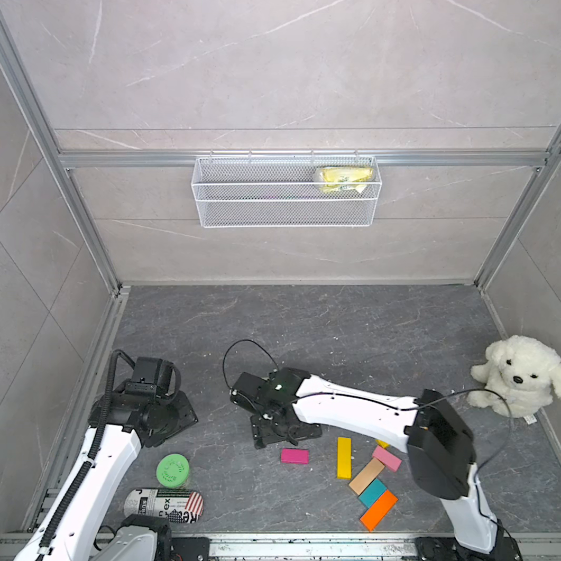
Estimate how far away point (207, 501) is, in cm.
82.4
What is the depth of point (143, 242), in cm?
115.1
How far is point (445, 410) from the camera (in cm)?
52.5
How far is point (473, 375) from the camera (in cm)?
100.8
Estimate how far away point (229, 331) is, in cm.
111.7
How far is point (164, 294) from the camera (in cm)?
121.3
